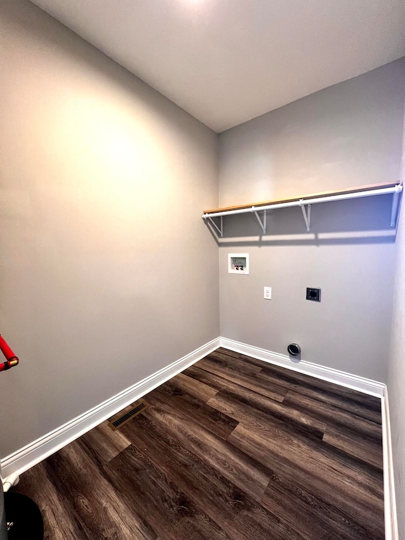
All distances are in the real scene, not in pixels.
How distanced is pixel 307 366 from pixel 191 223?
1.71 meters

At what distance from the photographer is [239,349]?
7.98 ft

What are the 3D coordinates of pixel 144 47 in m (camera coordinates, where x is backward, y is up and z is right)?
(-1.37, 1.40, -0.36)

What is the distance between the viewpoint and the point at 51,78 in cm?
120

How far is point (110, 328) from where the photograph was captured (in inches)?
60.4

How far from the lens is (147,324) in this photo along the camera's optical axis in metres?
1.77

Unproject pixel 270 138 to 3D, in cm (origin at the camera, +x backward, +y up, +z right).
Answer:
(-202, 122, 63)

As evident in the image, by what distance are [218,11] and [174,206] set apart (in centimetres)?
119

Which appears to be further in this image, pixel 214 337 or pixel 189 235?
pixel 214 337

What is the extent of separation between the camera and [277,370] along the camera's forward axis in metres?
2.06

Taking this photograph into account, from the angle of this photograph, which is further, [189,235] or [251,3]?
[189,235]

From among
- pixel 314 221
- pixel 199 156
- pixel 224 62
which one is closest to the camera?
pixel 224 62

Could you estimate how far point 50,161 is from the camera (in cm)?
122

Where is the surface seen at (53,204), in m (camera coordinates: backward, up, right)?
(-1.24, 0.38, -0.85)

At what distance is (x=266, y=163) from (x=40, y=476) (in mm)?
2709

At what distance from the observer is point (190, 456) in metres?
1.22

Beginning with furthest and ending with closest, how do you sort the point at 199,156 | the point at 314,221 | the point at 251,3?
the point at 199,156
the point at 314,221
the point at 251,3

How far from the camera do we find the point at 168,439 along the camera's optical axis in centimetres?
133

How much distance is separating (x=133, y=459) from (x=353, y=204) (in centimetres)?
223

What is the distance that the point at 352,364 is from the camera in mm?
1753

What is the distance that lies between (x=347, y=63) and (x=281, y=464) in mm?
2526

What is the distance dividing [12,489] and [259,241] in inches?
90.9
